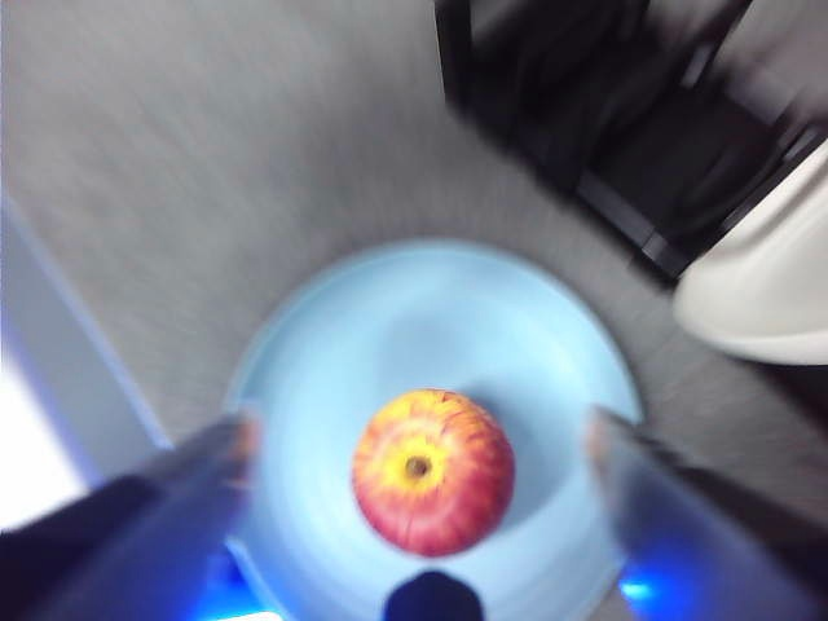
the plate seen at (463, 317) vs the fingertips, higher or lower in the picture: higher
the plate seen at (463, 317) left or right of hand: right
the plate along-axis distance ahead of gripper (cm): 17.8
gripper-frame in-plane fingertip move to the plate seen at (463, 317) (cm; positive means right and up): 2.2, -4.7
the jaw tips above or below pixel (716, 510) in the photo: above
